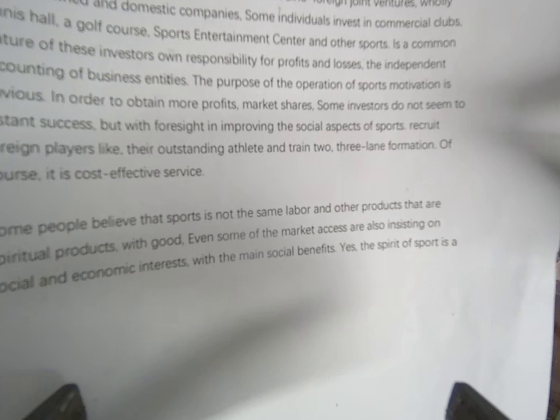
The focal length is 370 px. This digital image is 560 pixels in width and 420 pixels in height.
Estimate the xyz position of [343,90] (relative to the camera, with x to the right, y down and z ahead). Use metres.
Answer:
(0.022, -0.039, 0.128)

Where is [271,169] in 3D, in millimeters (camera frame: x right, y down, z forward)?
(-3, -13, 122)

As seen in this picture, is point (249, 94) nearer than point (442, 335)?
Yes

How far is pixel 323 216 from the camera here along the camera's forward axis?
129mm

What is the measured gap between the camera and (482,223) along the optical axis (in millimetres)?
146

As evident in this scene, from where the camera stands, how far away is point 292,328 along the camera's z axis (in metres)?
0.13

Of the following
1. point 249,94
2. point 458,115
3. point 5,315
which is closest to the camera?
point 5,315

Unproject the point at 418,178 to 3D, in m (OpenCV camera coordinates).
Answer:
(0.051, -0.011, 0.138)

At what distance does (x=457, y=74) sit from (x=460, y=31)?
0.01 meters

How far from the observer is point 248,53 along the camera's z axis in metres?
0.12

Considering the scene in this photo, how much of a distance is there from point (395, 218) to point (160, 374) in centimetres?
9.3

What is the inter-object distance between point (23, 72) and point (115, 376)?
78 mm

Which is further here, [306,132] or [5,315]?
[306,132]

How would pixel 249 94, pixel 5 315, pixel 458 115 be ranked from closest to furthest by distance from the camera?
1. pixel 5 315
2. pixel 249 94
3. pixel 458 115

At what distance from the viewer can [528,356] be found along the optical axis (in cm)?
15.9

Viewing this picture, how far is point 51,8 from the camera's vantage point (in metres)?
0.09

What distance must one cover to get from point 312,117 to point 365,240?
45 millimetres

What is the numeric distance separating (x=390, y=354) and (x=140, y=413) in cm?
8.9

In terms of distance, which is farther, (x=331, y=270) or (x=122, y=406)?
(x=331, y=270)

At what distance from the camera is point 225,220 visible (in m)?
0.12

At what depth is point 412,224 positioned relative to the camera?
0.455 ft

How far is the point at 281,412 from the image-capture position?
0.422 feet
